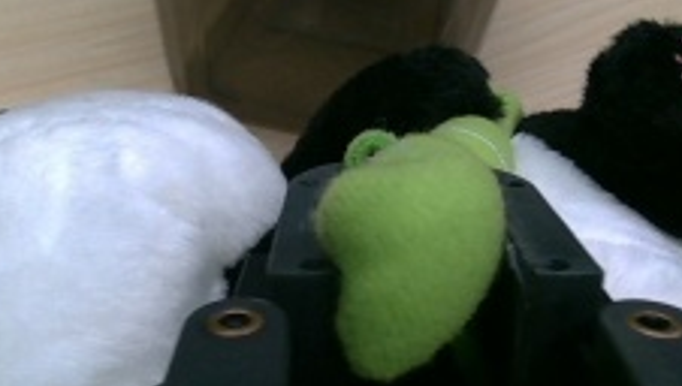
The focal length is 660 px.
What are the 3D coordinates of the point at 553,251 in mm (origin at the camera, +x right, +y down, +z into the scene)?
(26, 7, 80)

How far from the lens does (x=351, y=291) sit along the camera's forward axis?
0.077 metres

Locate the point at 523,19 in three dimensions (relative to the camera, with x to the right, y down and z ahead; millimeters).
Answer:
(106, -101, 378)

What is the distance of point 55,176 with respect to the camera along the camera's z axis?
0.292 feet

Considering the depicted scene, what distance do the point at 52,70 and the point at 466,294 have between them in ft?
0.901

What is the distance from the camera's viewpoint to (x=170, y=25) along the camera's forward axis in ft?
0.840

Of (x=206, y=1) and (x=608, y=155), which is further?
(x=206, y=1)

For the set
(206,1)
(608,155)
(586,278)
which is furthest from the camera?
(206,1)

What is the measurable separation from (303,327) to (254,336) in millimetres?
10

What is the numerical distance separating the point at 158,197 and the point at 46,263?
17 millimetres

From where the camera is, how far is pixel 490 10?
23.4 centimetres

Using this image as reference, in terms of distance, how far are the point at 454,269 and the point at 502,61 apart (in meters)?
0.289

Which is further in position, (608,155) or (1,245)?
(608,155)

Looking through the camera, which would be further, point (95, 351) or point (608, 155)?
point (608, 155)

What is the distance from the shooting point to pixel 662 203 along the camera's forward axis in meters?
0.115

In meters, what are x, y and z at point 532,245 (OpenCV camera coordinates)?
(0.024, 0.007, 0.081)

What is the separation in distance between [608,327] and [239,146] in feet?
0.221

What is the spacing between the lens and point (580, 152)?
13.0 cm

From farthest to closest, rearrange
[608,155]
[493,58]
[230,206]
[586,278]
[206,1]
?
[493,58] > [206,1] > [608,155] > [230,206] > [586,278]

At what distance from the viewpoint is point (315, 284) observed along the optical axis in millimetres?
77

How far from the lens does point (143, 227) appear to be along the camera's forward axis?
8.9 cm

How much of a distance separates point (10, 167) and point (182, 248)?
2.6cm

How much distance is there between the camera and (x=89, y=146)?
93mm
